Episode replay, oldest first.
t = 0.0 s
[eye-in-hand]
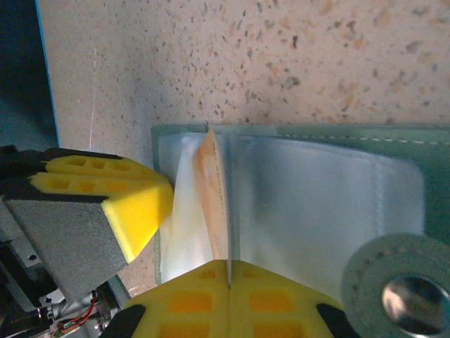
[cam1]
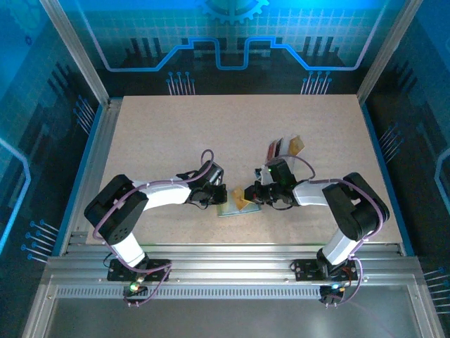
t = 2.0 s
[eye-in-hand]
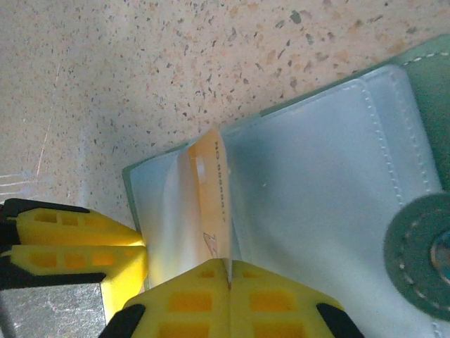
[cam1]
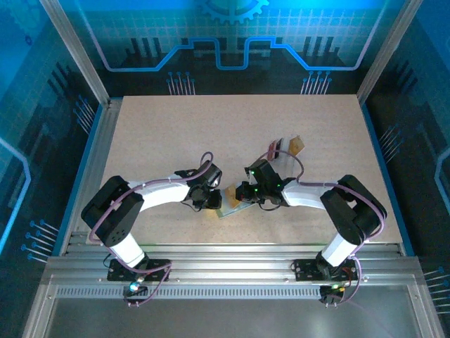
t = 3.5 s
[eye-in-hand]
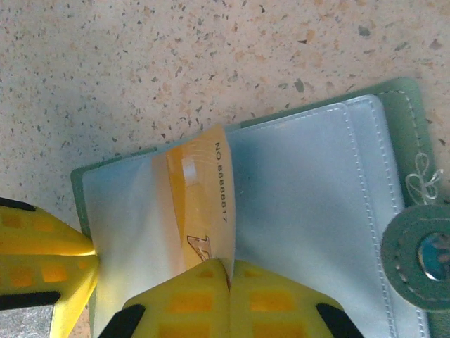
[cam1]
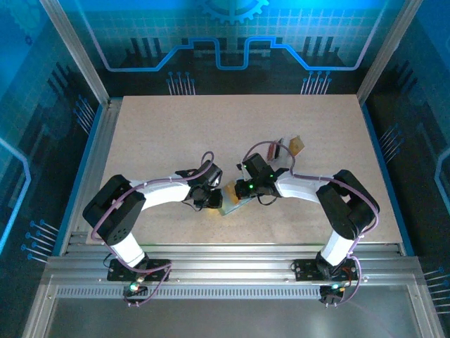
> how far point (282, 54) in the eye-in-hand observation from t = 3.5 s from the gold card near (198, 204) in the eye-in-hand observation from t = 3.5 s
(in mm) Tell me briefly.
Roughly 65 mm.
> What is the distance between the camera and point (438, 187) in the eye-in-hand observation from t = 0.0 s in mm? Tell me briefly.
Depth: 60 mm.
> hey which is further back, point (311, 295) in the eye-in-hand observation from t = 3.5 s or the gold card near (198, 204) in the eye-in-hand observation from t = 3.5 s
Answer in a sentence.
It's the gold card near (198, 204) in the eye-in-hand observation from t = 3.5 s.
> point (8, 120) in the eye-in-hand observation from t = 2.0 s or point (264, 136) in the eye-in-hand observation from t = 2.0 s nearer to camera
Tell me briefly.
point (264, 136) in the eye-in-hand observation from t = 2.0 s
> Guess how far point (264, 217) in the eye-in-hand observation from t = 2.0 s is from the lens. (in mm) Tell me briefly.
106 mm, roughly.
